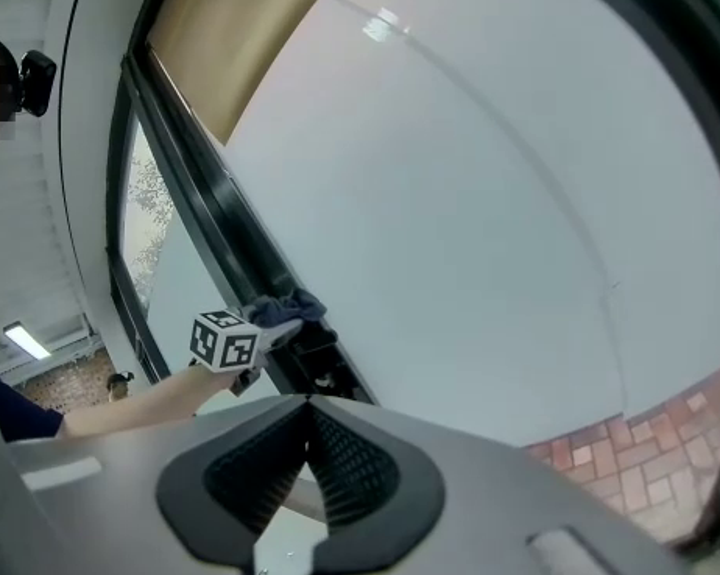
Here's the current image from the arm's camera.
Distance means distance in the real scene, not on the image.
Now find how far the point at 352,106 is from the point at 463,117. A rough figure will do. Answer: approx. 16 cm
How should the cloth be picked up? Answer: Pinch a loose fold of it gently between the gripper's fingers and lift, keeping clear of the person's hand.
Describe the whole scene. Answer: A gripper with dark, ridged fingers is in the foreground, in front of a large pale panel with a dark frame. To the left, an arm reaches toward the frame beside a white cube with black square markers and a dark bluish cloth. Red brick paving shows at the lower right, and a ceiling light and a brick wall are visible at the left.
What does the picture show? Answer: It shows a close-up view past a gripper of a large pale panel in a dark frame, with someone's arm reaching in near a marker cube and a cloth.
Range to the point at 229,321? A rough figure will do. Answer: approx. 29 cm
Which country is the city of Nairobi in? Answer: Kenya
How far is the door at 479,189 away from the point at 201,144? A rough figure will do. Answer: approx. 60 cm
